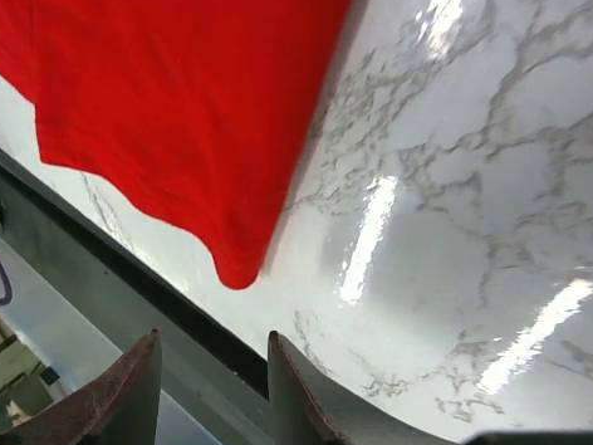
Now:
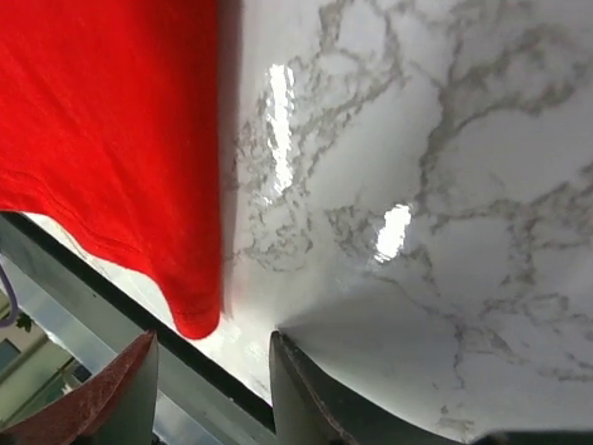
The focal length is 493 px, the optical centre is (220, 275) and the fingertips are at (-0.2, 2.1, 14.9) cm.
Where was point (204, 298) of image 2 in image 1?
[258, 245]
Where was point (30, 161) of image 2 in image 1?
[103, 121]
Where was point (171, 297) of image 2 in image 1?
[227, 243]
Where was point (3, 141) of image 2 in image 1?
[83, 99]
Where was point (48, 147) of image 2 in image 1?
[129, 107]
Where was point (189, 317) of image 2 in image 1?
[237, 263]
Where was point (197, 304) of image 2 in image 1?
[250, 251]
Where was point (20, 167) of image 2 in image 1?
[91, 127]
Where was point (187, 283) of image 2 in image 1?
[249, 227]
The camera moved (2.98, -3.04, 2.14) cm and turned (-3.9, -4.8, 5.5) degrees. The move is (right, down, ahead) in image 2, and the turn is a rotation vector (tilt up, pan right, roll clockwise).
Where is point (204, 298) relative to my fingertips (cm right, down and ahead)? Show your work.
In image 1: (258, 245)
Lens distortion: small
Without the rotation = (258, 245) rotated by (3.9, 4.8, -5.5) degrees = (296, 205)
Shift in y = 205 - 298 = -93 px
Pixels from centre = 205 - 275 = -70 px
Depth = (focal length * move down - pixels from centre * move ahead) / shift = (493 * (-3.04) - (-70) * 2.14) / (-93) = (-1498.72 - (-149.8)) / (-93) = -1348.92 / (-93) = 14.5 cm
Right of the camera = (x - centre x) * depth / focal length = (204 - 220) * 14.5 / 493 = -0.5 cm
Down from the camera = (y - centre y) * depth / focal length = (298 - 275) * 14.5 / 493 = 0.7 cm
Offset = (right, down, depth) - fingertips = (-0.5, 0.7, 14.5) - (-0.2, 2.1, 14.9) = (-0.3, -1.4, -0.4) cm
Between the fingers? maybe
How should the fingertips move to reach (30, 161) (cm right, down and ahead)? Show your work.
In image 1: (103, 121)
Lens distortion: small
Without the rotation = (103, 121) rotated by (3.9, 4.8, -5.5) degrees = (128, 97)
Shift in x = 128 - 30 = 98 px
Pixels from centre = 128 - 220 = -92 px
Depth = (focal length * move right - pixels from centre * move ahead) / shift = (493 * 2.98 - (-92) * 2.14) / 98 = (1469.14 - (-196.88)) / 98 = 1666.02 / 98 = 17.0 cm
Right of the camera = (x - centre x) * depth / focal length = (30 - 220) * 17.0 / 493 = -6.6 cm
Down from the camera = (y - centre y) * depth / focal length = (161 - 275) * 17.0 / 493 = -3.9 cm
Offset = (right, down, depth) - fingertips = (-6.6, -3.9, 17.0) - (-0.2, 2.1, 14.9) = (-6.4, -6.0, 2.1) cm
Between the fingers? no
